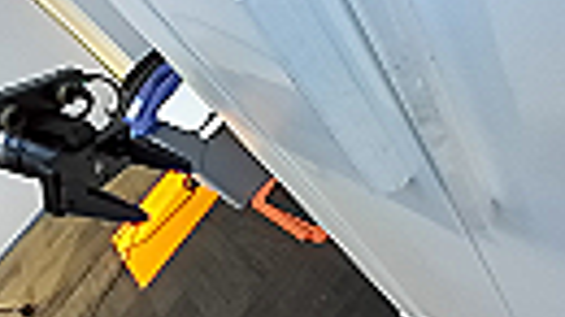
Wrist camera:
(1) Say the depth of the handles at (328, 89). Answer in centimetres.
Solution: 25.7
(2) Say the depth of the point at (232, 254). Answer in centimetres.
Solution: 166.8
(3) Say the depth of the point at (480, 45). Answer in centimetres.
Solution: 17.6
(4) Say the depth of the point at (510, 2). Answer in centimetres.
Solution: 15.0
